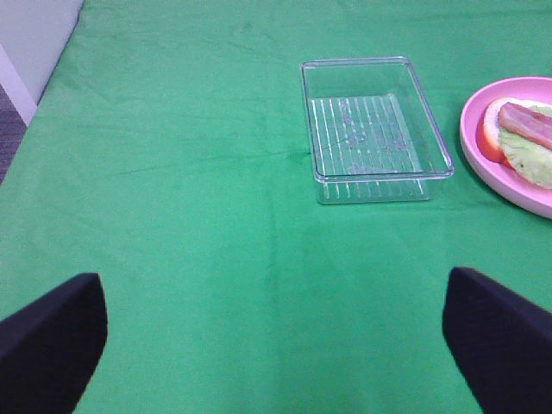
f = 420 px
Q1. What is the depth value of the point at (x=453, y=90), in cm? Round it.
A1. 56 cm or so.

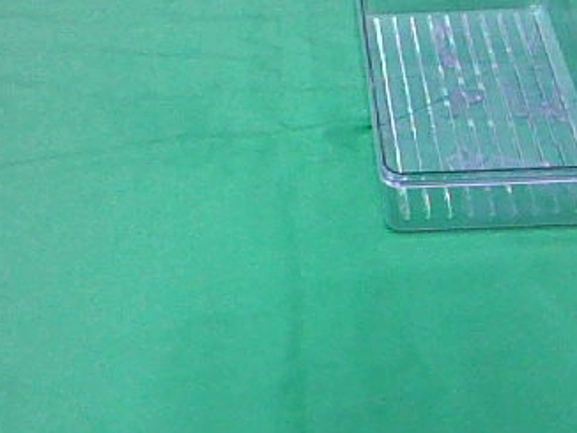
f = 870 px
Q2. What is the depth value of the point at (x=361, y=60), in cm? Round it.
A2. 52 cm or so.

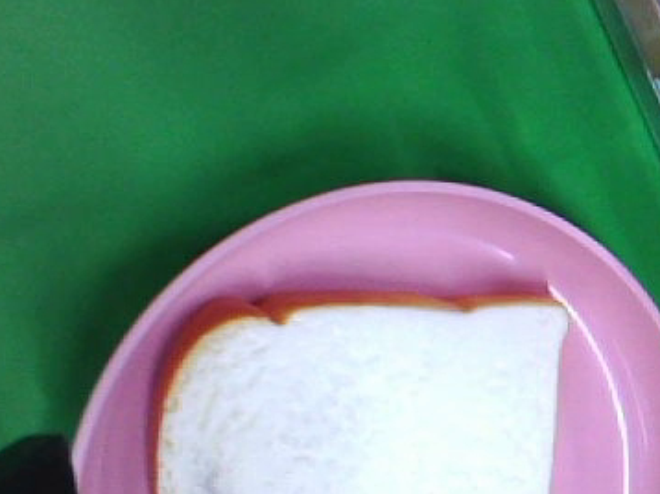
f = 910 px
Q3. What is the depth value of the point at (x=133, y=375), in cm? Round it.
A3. 27 cm or so.

